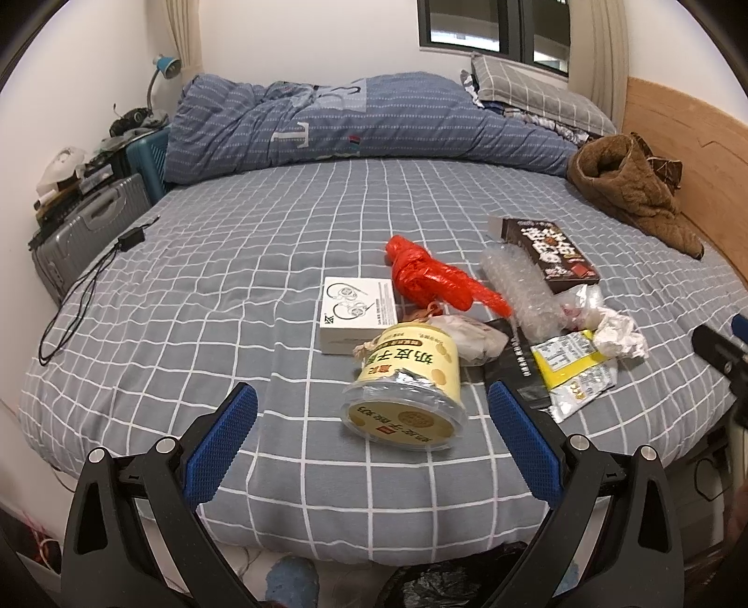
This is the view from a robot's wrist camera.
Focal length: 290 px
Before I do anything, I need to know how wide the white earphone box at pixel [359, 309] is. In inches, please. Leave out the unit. 3
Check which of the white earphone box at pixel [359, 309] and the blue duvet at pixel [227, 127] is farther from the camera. blue duvet
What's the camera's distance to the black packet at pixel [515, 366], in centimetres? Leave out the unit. 25
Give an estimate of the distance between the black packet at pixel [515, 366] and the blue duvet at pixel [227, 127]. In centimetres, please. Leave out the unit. 100
